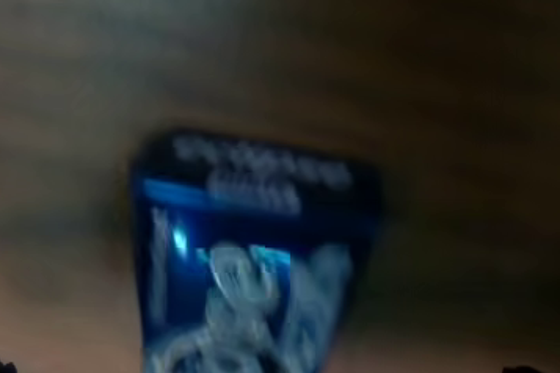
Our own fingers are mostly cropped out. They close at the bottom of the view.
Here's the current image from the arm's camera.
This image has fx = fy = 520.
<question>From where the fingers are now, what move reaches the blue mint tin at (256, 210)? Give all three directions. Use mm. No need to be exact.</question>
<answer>1 millimetre to the left, 36 millimetres up, 3 millimetres back.</answer>
